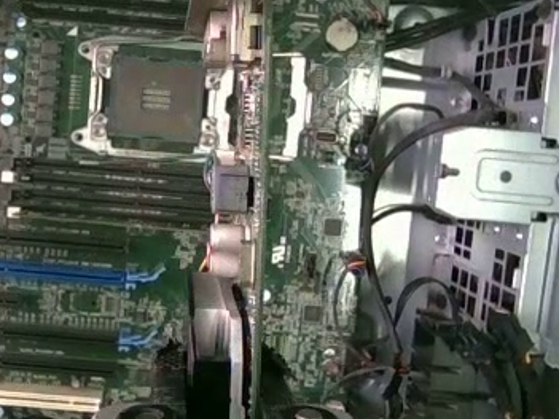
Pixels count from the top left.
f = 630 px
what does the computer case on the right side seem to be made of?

bare sheet metal

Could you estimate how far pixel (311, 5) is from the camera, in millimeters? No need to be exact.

398mm.

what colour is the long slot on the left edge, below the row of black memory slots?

the long slot there is blue.

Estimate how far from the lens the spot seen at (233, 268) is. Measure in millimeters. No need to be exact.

146mm.

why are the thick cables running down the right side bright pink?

they aren't pink, the thick cables on the right are black.

